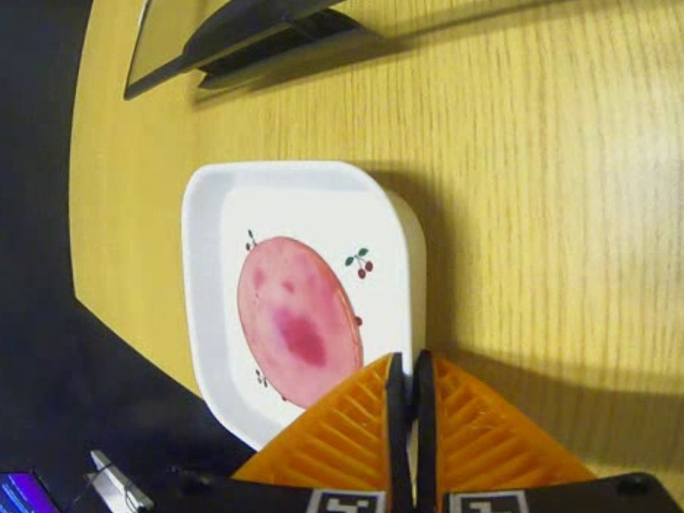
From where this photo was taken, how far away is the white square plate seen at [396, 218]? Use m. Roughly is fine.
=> 0.13 m from the camera.
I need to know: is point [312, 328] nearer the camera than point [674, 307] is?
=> Nope.
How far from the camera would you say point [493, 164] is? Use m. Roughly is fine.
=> 0.14 m.
